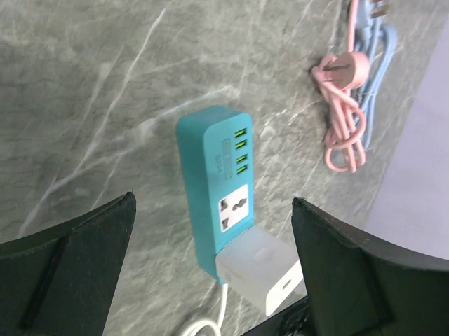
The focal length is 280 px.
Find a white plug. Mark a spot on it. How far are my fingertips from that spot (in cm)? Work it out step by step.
Where the fingertips would meet: pixel (212, 202), depth ≈ 14.9 cm
White plug: pixel (259, 266), depth ≈ 21.5 cm
Forward = object depth − fingertip depth = 21.5 − 14.9 = 6.6 cm
Right of the fingertips ≈ 3.4 cm
Down from the fingertips ≈ 5.8 cm
Total distance = √(forward² + right² + down²) = √(6.6² + 3.4² + 5.8²) = 9.4 cm
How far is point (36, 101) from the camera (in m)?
0.135
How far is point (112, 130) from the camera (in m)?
0.167
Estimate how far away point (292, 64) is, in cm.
27.4
